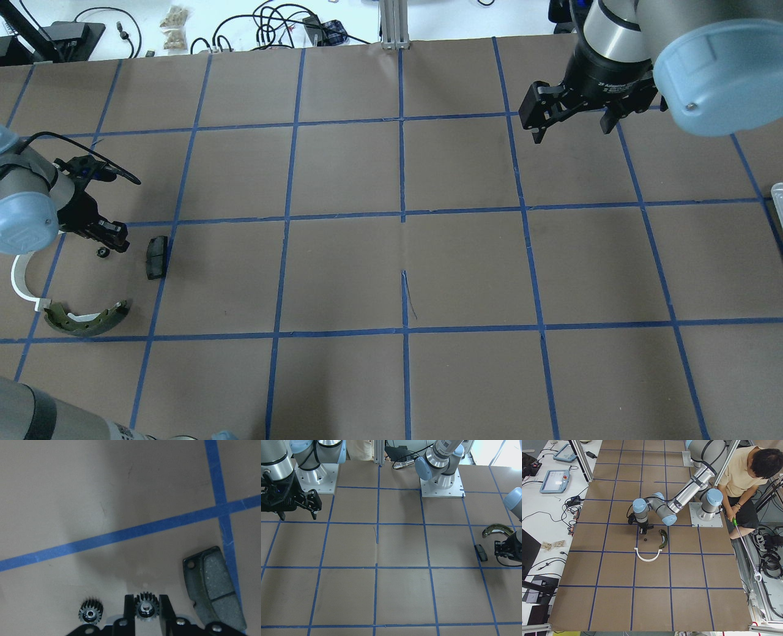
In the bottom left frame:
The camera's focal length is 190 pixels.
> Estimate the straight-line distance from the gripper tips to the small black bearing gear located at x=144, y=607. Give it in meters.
0.009
